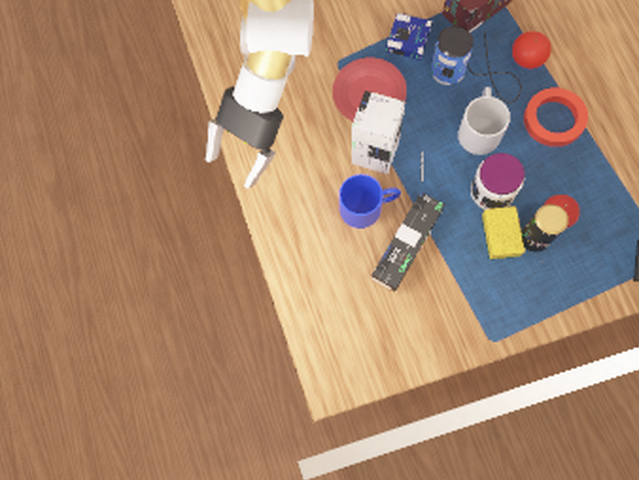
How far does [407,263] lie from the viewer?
4.766 ft

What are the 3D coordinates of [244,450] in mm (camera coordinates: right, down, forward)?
(-198, 555, 2077)

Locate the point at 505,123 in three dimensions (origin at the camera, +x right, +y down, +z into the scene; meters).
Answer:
(0.342, -0.216, 1.483)

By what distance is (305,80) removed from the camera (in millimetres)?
1600

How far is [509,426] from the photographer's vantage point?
6.804ft

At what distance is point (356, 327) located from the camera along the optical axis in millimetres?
1468

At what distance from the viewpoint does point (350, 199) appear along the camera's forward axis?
5.010ft

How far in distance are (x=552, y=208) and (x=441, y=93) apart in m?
0.350

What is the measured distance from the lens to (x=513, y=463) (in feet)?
6.727

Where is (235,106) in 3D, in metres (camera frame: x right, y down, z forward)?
(-0.128, -0.203, 1.176)

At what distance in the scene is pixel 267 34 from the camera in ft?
3.550

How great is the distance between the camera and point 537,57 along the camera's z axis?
1.531 metres

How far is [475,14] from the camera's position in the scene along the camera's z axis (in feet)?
5.052
